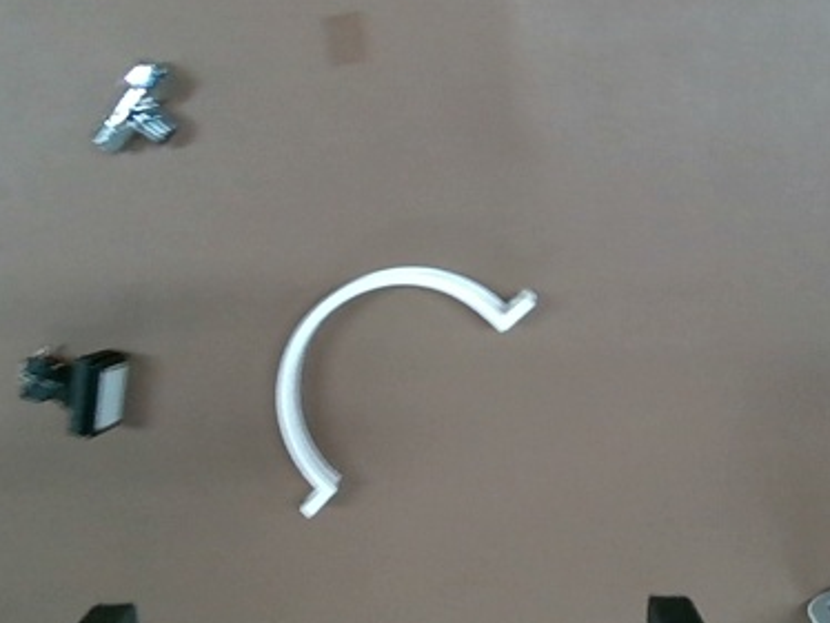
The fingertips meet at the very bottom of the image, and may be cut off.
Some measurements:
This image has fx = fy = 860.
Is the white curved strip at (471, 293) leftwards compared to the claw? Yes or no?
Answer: no
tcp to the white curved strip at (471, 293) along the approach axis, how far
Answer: About 364 mm.
